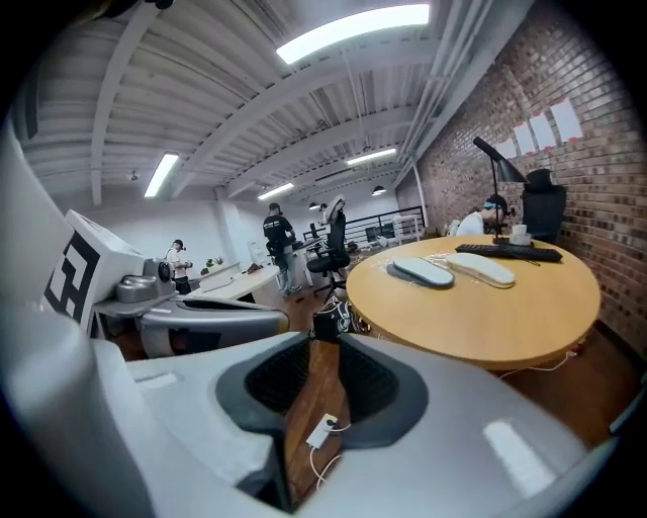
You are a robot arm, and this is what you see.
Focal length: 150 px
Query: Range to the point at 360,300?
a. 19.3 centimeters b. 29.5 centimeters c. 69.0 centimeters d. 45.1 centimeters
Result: d.
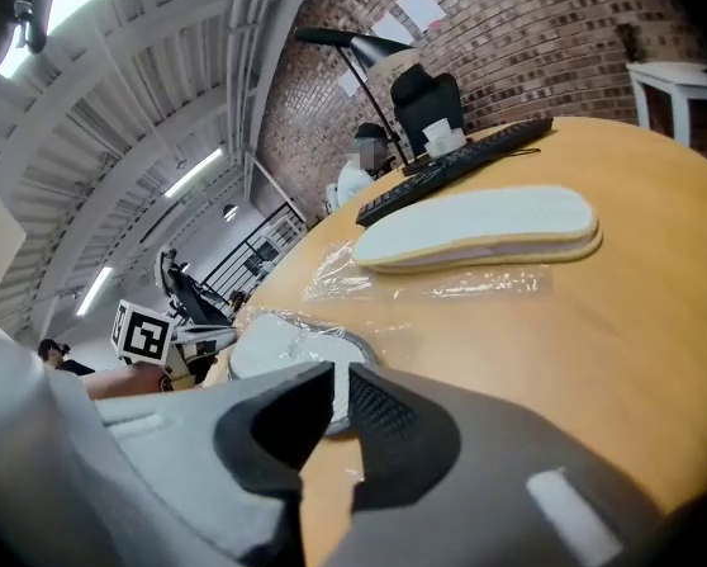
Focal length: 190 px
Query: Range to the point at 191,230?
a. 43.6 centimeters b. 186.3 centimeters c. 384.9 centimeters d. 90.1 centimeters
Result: c.
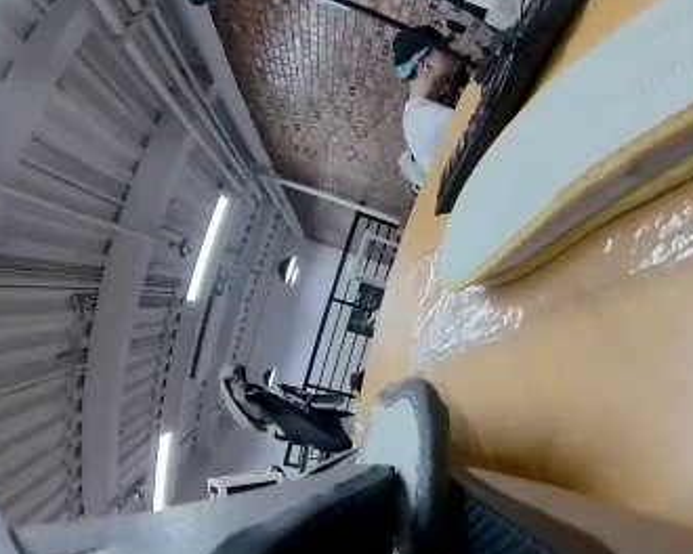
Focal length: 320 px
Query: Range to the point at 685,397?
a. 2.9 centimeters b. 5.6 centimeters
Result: b.
